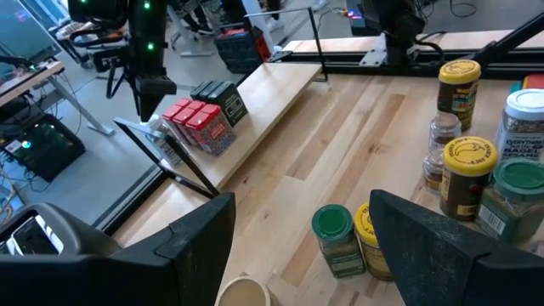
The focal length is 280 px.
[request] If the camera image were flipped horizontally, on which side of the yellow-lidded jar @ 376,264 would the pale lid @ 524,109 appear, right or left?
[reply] left
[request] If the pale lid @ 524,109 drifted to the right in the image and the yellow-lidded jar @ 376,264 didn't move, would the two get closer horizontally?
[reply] no
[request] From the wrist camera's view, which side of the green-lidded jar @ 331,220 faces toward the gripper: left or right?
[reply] left
